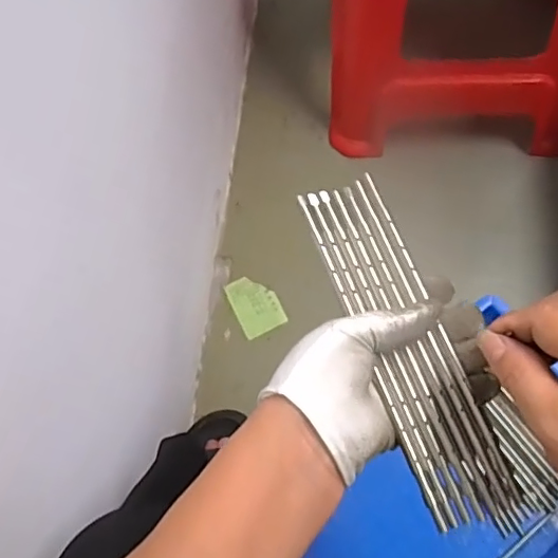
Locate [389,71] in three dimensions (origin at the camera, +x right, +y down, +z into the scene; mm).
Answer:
(146, -274, 794)

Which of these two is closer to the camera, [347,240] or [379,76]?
[347,240]

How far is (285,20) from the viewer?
1113mm

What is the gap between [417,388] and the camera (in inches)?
14.05

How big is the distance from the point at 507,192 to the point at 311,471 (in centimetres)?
74.2

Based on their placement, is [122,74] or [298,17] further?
[298,17]

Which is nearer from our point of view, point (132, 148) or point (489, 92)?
point (132, 148)

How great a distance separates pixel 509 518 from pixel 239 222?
0.564m

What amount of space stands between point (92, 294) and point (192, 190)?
0.271 metres

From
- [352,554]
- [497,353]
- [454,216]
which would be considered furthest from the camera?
[454,216]

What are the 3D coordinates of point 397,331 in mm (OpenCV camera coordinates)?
(67, 30, 338)

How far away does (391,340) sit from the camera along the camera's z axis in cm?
33.8

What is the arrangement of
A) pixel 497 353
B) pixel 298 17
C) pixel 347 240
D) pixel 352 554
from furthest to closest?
pixel 298 17, pixel 352 554, pixel 347 240, pixel 497 353

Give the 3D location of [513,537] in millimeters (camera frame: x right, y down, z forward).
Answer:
(293, 325, 736)

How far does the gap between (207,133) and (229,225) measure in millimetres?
160

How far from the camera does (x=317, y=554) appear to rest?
29.90 inches

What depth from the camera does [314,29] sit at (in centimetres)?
109.6

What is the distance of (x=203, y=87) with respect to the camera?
80.4 cm

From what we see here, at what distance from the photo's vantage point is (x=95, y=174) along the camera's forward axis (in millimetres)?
548

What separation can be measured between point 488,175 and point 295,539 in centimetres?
77.1

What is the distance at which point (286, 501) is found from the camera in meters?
0.303

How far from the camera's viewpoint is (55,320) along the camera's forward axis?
0.501 meters

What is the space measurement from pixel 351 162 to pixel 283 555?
2.390 feet
